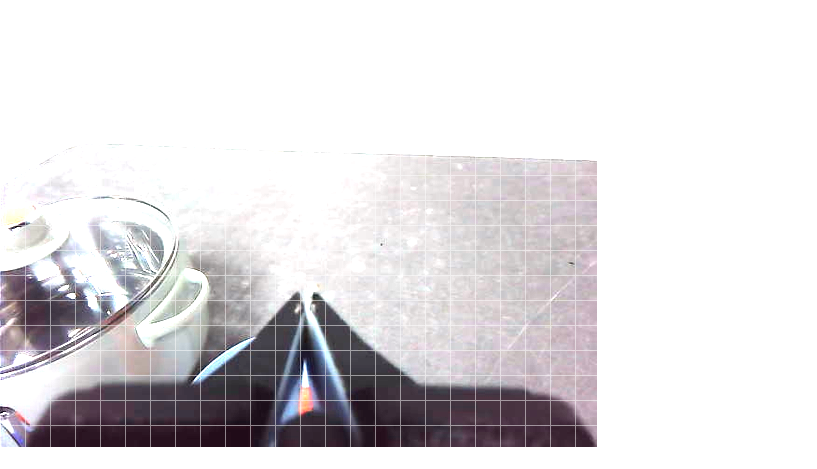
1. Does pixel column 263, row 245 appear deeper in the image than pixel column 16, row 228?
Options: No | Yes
Yes
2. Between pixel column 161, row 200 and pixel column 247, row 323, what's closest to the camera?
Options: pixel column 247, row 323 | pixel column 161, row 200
pixel column 247, row 323
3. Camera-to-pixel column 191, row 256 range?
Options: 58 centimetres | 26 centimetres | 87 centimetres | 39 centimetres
58 centimetres
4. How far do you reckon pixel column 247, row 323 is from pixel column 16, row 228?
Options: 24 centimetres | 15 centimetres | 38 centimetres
24 centimetres
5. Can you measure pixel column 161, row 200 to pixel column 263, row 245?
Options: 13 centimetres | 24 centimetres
24 centimetres
